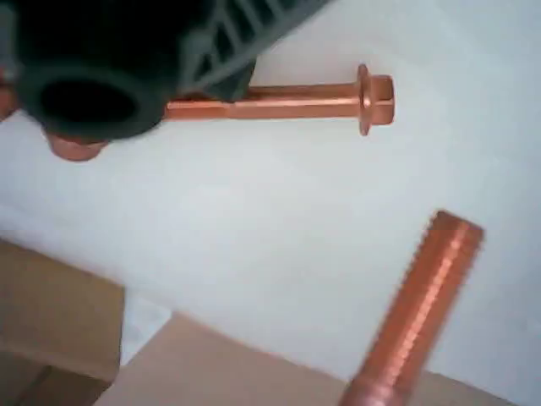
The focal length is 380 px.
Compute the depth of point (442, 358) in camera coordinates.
0.20m.

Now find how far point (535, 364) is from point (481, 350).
Roughly 0.03m in a straight line.

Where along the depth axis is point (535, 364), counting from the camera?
It's about 0.19m away.

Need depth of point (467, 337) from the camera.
Somewhere near 0.20m.

